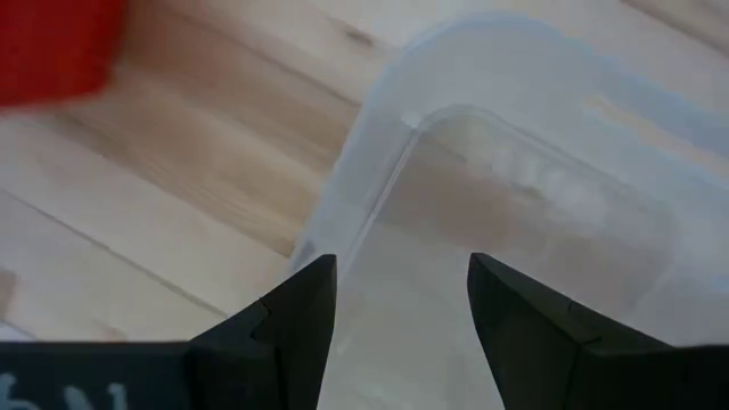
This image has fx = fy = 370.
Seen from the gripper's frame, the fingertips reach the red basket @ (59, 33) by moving 12.9 cm left, 6.9 cm up and 5.9 cm forward.
